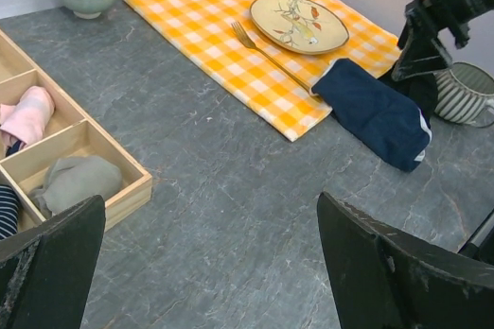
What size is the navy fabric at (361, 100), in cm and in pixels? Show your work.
Real span ≈ 18.9 cm
Edge pixels: (327, 72), (422, 150)
Apparent span = √((422 - 327)² + (150 - 72)²) = 123 px
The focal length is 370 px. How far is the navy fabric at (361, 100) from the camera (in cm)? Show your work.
Distance = focal length · real span / apparent span = 370 · 18.9 / 123 = 56.9 cm
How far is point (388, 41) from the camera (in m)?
0.785
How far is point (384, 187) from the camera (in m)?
0.526
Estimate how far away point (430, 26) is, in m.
0.445
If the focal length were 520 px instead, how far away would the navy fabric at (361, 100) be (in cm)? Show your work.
Distance = focal length · real span / apparent span = 520 · 18.9 / 123 = 79.9 cm
